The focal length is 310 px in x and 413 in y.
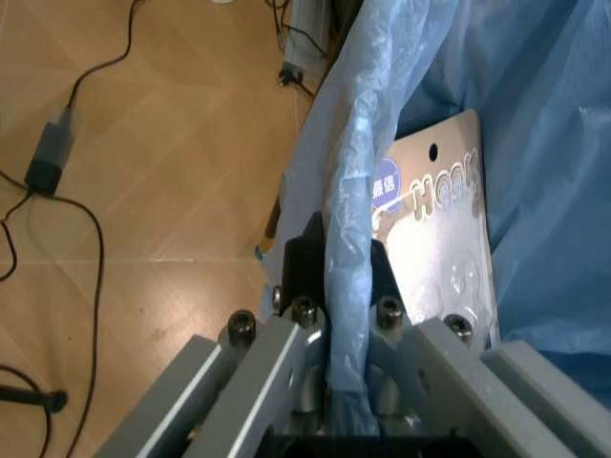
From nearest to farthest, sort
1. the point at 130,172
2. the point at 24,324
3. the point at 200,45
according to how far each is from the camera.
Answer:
the point at 24,324 < the point at 130,172 < the point at 200,45

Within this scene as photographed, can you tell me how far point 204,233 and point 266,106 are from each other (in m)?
0.354

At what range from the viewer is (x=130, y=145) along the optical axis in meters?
0.810

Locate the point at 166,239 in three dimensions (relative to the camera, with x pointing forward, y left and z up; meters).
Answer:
(0.777, 0.347, -0.019)

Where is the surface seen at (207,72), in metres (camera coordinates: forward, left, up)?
(0.923, 0.289, 0.350)

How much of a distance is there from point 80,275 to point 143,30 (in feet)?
1.828

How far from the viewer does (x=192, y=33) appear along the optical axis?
94.4 centimetres

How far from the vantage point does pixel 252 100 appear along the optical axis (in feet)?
3.082

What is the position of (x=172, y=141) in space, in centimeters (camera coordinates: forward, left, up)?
(84.3, 36.1, 17.9)

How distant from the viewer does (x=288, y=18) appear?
104.6cm

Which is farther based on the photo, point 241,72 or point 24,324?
point 241,72

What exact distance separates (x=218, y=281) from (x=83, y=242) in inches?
12.52

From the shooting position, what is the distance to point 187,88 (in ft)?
2.935

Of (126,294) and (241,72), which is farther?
(241,72)

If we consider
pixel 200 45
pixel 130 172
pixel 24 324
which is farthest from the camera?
pixel 200 45

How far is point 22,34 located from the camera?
810 mm

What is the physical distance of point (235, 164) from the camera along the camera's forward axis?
0.874 m

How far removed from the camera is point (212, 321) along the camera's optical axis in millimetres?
758

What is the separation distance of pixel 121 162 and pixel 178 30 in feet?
1.196

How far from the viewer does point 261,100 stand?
37.30 inches

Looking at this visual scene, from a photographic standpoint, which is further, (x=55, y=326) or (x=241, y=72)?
(x=241, y=72)

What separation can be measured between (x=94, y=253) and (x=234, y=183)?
1.172 feet

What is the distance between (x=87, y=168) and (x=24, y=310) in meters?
0.275
